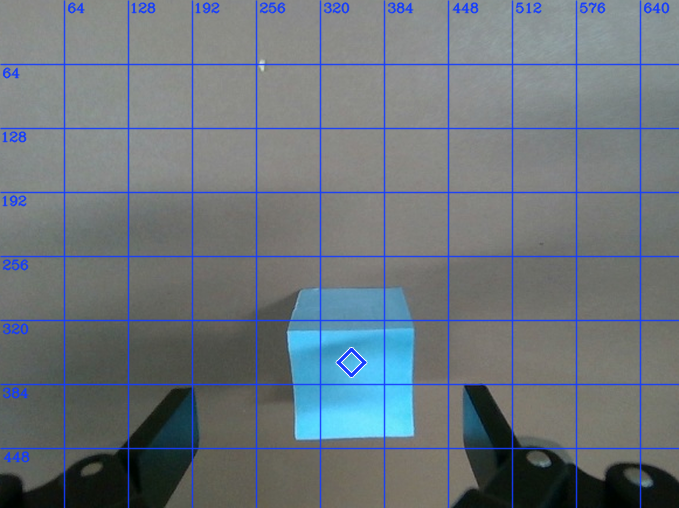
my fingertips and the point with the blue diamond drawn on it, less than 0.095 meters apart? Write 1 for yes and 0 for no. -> 1
